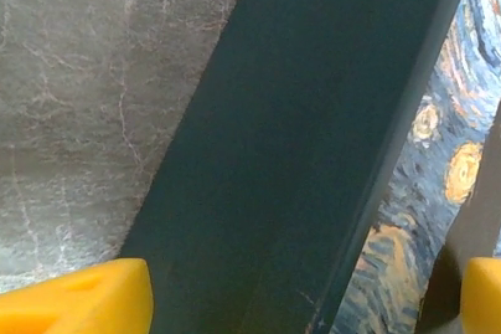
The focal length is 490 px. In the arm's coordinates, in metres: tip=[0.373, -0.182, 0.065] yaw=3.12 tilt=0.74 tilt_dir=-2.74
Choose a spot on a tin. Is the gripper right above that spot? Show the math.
Tin: at (318, 152)
Going straight down, the gripper lands at: (303, 282)
Gap right in the image ≈ 0.000 m
Gap up in the image ≈ 0.027 m
Image right, in the arm's axes = (cos(yaw), sin(yaw)) = (cos(3.12), sin(3.12)) = (-1.000, 0.022)
Image up, in the arm's axes = (-sin(yaw), cos(yaw)) = (-0.022, -1.000)
Move = gap right * image right + gap up * image up = 0.000 * (-1.000, 0.022) + 0.027 * (-0.022, -1.000) = (-0.001, -0.027) m
Goal = tip + move = (0.373, -0.182) + (-0.001, -0.027) = (0.372, -0.209) m
Distance to move = sqrt((-0.001)^2 + (-0.027)^2) = 0.027 m
Lined up (within 0.02 m)? 0.027 >= 0.02, so no
